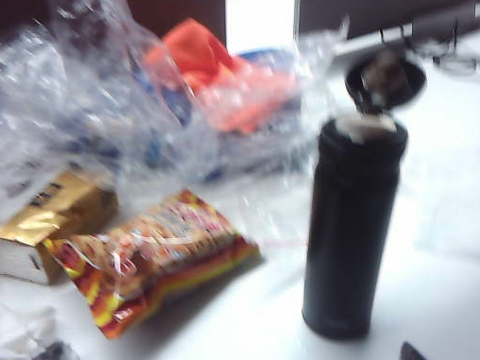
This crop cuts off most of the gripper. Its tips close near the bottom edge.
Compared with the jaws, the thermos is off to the right.
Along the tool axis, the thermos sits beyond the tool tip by 192 mm.
